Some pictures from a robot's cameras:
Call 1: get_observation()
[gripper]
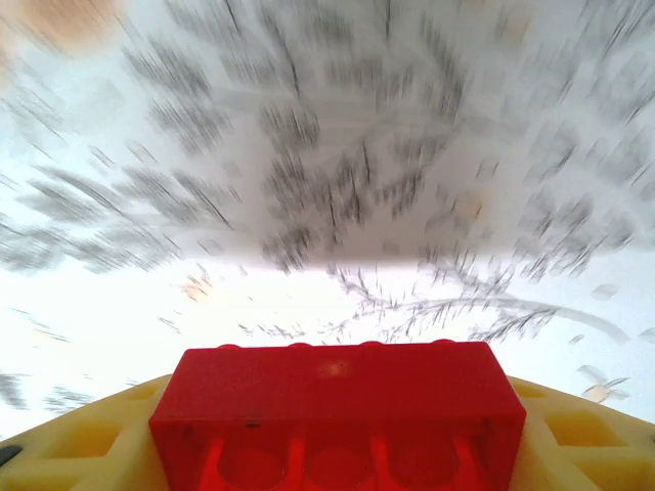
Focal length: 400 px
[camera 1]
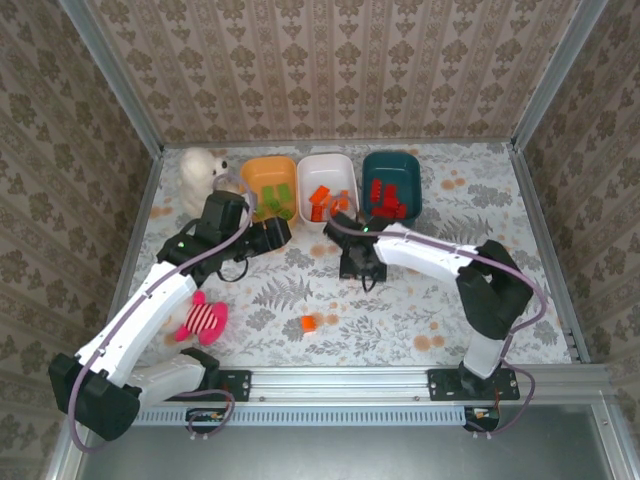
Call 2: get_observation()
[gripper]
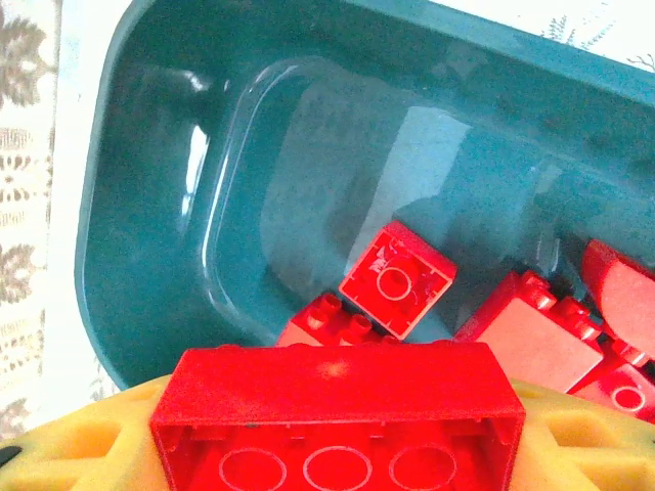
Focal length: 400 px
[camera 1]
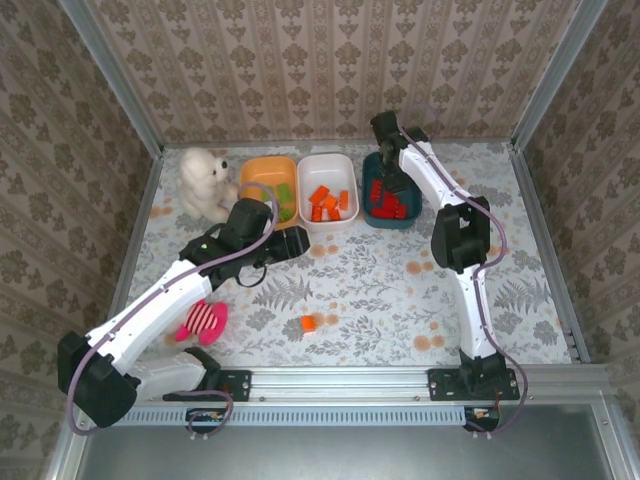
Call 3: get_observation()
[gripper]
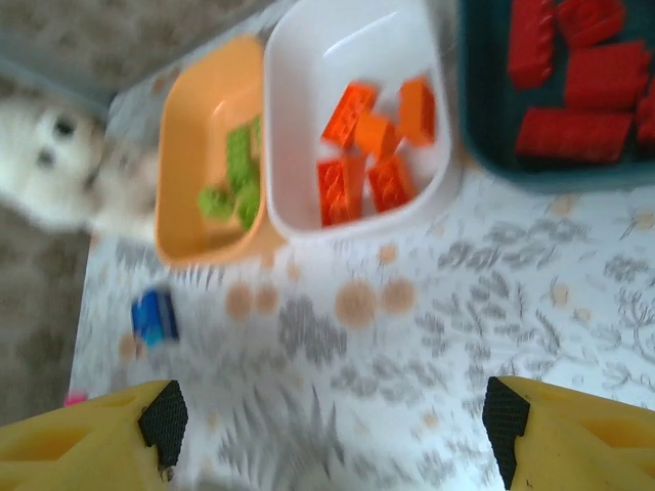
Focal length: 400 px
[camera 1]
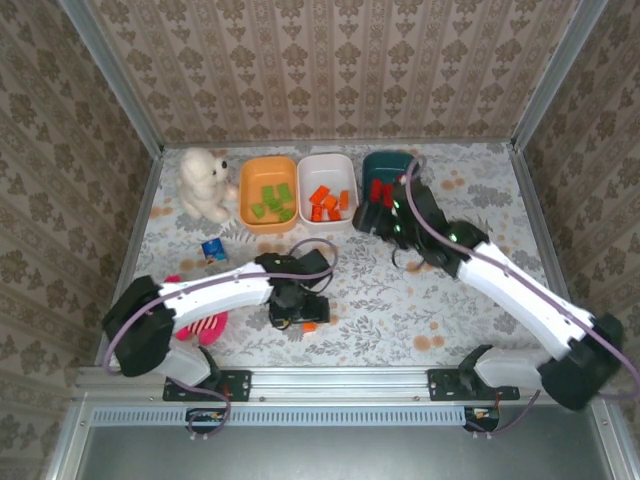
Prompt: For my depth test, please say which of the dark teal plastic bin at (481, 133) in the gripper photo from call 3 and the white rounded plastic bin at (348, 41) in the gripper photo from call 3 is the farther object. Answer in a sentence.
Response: The white rounded plastic bin lies farther out.

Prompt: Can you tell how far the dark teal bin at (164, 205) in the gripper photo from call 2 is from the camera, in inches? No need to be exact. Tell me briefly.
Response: About 7 inches.

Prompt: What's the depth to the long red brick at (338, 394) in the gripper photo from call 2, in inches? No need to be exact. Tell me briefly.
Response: 3 inches from the camera.

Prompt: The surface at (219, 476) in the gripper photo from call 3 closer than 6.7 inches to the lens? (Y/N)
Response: N.

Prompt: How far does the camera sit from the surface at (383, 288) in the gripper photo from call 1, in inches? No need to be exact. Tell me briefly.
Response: Estimated at 5 inches.

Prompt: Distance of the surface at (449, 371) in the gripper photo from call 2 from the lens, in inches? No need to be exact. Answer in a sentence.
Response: Its depth is about 3 inches.

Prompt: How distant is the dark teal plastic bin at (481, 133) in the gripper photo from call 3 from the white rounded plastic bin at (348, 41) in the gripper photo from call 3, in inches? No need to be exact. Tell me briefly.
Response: Straight line: 8 inches.

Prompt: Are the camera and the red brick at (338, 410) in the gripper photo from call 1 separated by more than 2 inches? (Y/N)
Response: Y.

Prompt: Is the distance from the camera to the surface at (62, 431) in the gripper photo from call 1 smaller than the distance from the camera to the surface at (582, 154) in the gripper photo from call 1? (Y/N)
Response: Y.

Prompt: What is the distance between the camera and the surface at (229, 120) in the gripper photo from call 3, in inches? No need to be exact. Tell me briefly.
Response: Depth: 20 inches.

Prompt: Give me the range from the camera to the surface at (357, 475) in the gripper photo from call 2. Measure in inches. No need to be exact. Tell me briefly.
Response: Close to 3 inches.

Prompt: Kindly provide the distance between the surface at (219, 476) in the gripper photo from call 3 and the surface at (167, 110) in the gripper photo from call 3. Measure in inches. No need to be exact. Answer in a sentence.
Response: My estimate is 16 inches.

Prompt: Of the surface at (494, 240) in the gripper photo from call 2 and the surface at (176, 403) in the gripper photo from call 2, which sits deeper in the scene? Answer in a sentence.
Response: It's the surface at (494, 240) in the gripper photo from call 2.

